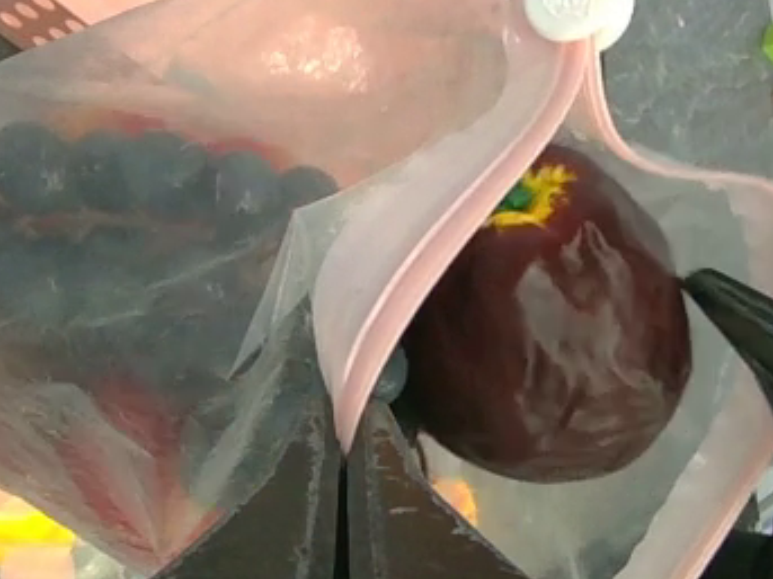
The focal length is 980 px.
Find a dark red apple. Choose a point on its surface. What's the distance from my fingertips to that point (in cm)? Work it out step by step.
Where the fingertips would meet: pixel (345, 411), depth ≈ 14.9 cm
Dark red apple: pixel (544, 343), depth ≈ 19.8 cm
Ahead = object depth - fingertip depth = 19.8 - 14.9 = 4.9 cm
Right of the fingertips ≈ 4.0 cm
Down from the fingertips ≈ -0.8 cm
Total distance = √(ahead² + right² + down²) = √(4.9² + 4.0² + (-0.8)²) = 6.4 cm
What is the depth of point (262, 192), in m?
0.164
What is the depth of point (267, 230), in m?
0.160
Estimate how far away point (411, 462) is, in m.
0.114
